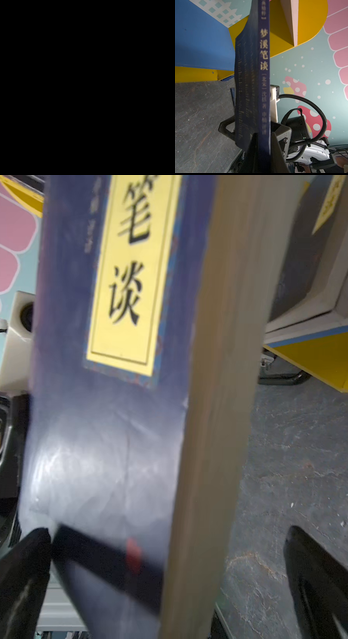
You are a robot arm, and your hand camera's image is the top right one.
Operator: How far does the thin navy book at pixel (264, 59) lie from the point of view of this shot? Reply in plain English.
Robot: Estimated at 6.1 cm.
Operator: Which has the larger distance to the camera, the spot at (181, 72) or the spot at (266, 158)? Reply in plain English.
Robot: The spot at (181, 72), by depth.
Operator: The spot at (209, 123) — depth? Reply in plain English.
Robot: Maybe 39.7 cm.
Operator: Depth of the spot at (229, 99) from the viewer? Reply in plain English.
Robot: I'd say 54.3 cm.
